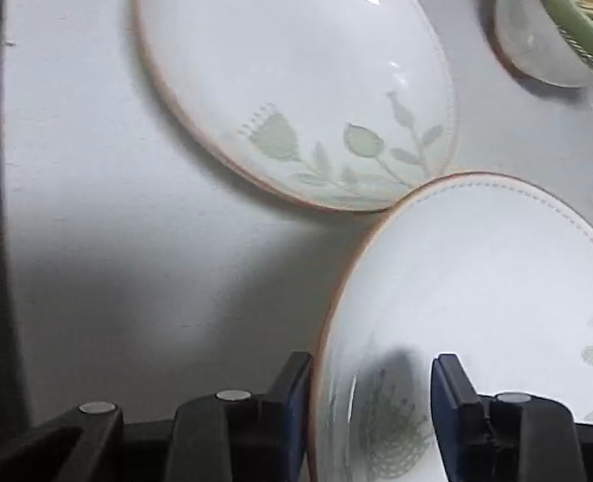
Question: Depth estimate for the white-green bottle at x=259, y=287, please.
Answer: can't see any white-green bottle

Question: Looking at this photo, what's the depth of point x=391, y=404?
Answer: 16.8 centimeters

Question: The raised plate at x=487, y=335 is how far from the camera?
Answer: 19.5 centimeters

